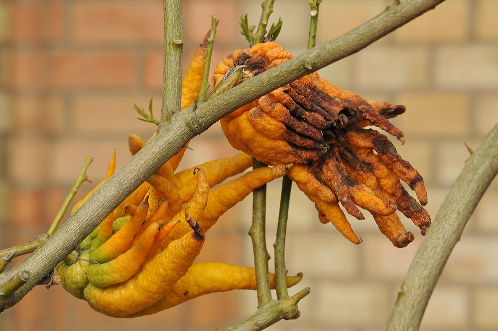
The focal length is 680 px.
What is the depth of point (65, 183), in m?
1.185
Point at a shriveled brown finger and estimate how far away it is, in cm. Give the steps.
Pixel: (388, 157)
Edge pixels: (354, 128), (427, 192)
Span in pixels = √((427 − 354)² + (192 − 128)²) = 97 px
Real span ≈ 7.3 cm
Distance = focal length × real span / span in pixels = 680 × 7.3 / 97 = 51.2 cm
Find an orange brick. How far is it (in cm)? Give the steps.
Pixel: (91, 70)
Edge pixels: (51, 70), (133, 69)
Span in pixels = √((133 − 51)² + (70 − 69)²) = 82 px
Real span ≈ 14.3 cm
Distance = focal length × real span / span in pixels = 680 × 14.3 / 82 = 118.6 cm
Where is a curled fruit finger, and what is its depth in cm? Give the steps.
Pixel: (209, 284)
Edge pixels: (126, 316), (302, 274)
Span in pixels = √((302 − 126)² + (316 − 274)²) = 181 px
Real span ≈ 14.2 cm
Distance = focal length × real span / span in pixels = 680 × 14.2 / 181 = 53.3 cm
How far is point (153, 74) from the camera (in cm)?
117.2
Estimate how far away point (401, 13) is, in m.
0.444
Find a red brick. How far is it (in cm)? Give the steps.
Pixel: (114, 114)
Edge pixels: (73, 114), (160, 115)
Span in pixels = √((160 − 73)² + (115 − 114)²) = 87 px
Real span ≈ 15.0 cm
Distance = focal length × real span / span in pixels = 680 × 15.0 / 87 = 117.2 cm
